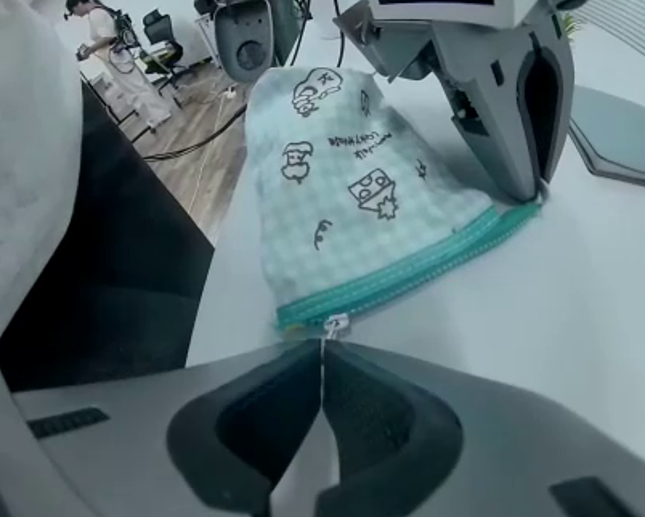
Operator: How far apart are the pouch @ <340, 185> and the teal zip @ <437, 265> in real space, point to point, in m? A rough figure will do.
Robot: around 0.07 m
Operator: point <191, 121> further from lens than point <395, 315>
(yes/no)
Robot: yes
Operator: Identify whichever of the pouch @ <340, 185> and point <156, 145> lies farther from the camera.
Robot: point <156, 145>
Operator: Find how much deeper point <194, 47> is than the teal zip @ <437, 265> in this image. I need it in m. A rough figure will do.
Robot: around 2.00 m
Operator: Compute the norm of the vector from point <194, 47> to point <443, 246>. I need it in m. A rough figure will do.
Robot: around 3.65 m
